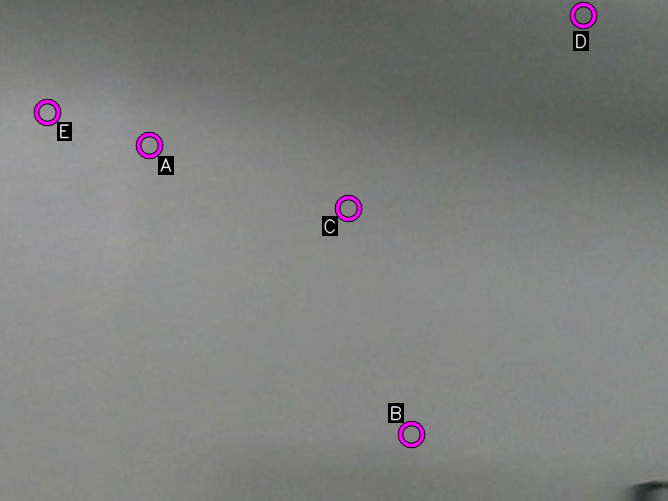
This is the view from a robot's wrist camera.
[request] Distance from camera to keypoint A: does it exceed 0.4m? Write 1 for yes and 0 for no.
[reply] 1
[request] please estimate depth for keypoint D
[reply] 0.573m
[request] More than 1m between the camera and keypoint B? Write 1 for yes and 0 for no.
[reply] 0
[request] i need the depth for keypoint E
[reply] 0.515m
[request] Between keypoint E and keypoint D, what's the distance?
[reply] 0.358m
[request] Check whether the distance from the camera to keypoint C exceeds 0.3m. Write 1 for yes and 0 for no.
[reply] 1
